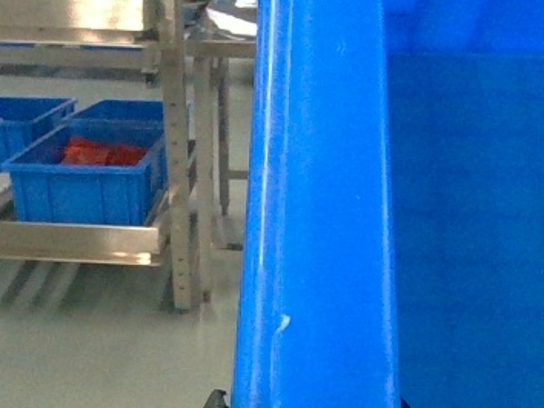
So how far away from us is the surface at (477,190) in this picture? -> 0.27 m
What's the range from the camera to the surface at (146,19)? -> 1.35 m
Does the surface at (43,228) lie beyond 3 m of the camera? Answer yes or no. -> no
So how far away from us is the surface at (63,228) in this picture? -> 1.53 m
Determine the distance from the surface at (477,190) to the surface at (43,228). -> 1.43 m
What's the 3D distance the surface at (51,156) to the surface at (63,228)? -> 0.37 m
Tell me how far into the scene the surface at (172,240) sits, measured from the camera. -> 1.67 m
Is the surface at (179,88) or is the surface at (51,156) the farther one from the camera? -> the surface at (51,156)
